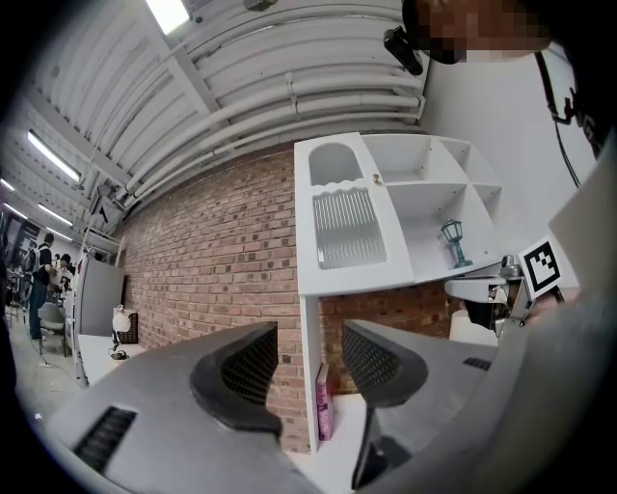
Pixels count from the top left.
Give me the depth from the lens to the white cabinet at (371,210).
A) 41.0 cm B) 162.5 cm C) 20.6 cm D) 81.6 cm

A)

